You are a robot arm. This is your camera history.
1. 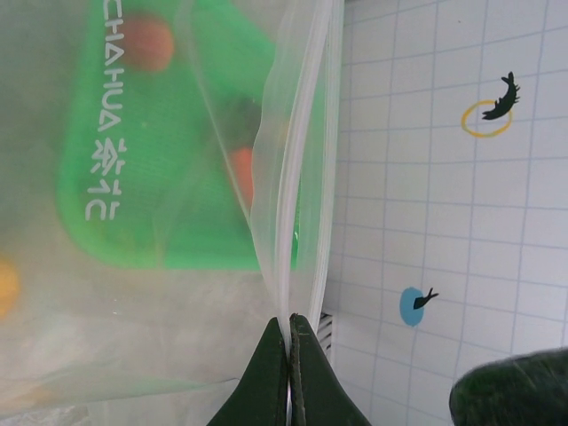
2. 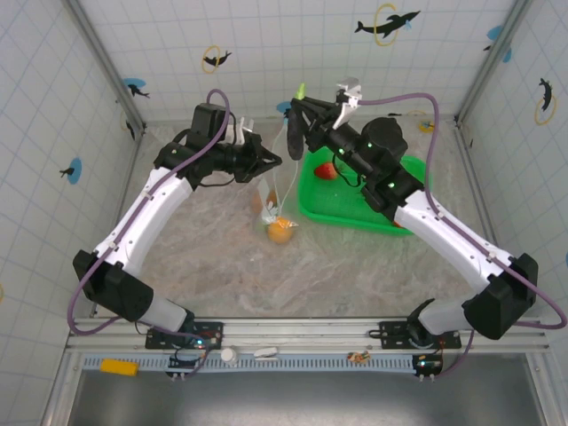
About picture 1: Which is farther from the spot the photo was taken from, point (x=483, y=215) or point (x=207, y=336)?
Point (x=483, y=215)
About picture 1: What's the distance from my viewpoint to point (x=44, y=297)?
32 cm
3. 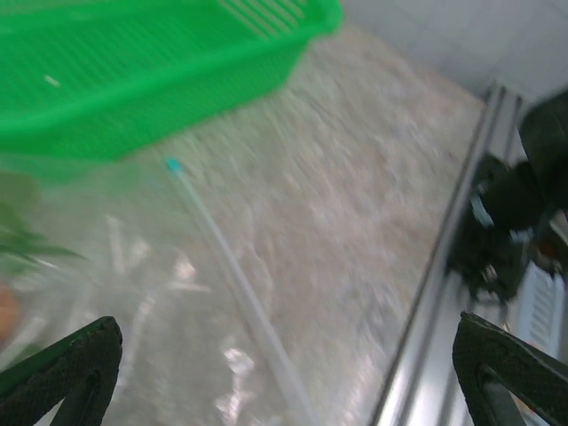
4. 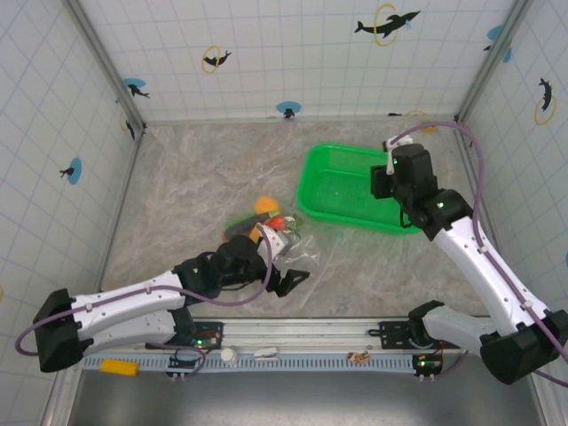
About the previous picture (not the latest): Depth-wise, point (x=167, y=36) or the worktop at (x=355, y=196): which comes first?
The worktop at (x=355, y=196)
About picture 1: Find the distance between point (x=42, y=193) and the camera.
31 cm
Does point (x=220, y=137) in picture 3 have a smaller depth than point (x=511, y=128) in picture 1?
Yes
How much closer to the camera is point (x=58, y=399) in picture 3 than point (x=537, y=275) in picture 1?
53 cm
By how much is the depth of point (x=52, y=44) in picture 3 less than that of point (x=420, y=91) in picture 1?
34 cm
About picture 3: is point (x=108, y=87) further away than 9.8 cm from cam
Yes
